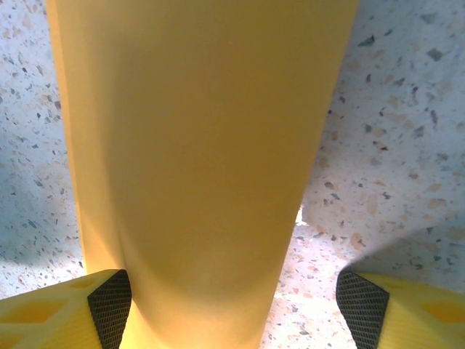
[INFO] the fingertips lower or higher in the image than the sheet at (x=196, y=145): lower
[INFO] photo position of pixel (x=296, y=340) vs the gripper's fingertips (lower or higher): lower
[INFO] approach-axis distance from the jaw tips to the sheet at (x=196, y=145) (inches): 0.4
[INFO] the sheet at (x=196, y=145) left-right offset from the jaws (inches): left: 0.5
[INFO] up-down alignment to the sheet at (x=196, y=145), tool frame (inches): up: 1.7
